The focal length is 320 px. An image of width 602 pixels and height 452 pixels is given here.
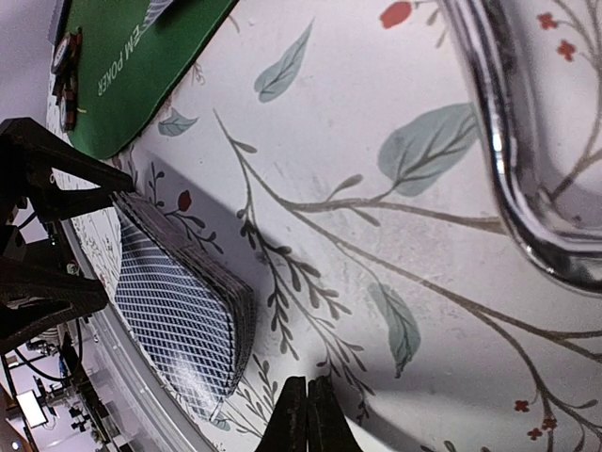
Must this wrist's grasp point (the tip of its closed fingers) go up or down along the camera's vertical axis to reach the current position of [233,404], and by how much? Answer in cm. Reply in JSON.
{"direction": "down", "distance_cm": 3.4}

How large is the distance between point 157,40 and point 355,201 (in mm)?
112

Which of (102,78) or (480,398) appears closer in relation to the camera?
(480,398)

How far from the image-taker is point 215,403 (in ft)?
0.318

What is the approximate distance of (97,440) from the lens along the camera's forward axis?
234.2cm

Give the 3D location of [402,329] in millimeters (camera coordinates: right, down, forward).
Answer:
(24, 25, 73)

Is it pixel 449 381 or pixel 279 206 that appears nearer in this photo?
pixel 449 381

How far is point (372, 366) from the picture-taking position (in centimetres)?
8.1

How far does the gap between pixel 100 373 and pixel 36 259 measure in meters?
0.234

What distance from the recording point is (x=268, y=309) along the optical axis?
10.2 cm

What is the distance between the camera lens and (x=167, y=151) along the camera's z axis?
0.407 ft

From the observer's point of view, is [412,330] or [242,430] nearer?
[412,330]

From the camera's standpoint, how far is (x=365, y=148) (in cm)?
7.0

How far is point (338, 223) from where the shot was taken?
0.079 meters

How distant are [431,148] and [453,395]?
60 millimetres

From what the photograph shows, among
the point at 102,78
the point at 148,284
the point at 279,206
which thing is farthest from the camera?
the point at 102,78

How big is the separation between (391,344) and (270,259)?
0.043 meters

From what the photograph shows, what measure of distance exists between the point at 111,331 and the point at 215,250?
0.781ft

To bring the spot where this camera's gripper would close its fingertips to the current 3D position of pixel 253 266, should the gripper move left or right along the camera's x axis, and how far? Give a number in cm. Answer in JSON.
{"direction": "left", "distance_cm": 1.7}

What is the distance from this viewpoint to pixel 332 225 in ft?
0.263

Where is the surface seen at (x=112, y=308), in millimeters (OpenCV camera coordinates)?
(-183, 81, 265)

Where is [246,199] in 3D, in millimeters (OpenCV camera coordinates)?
(-17, -8, 98)

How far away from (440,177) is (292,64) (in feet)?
0.157

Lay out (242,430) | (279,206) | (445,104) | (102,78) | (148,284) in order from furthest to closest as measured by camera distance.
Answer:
(102,78) > (242,430) > (148,284) > (279,206) > (445,104)

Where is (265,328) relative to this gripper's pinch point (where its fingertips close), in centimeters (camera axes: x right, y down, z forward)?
(-1.4, -1.7, 1.2)

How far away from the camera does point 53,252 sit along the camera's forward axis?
32.6cm

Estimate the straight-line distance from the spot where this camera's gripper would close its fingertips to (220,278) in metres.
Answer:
0.045
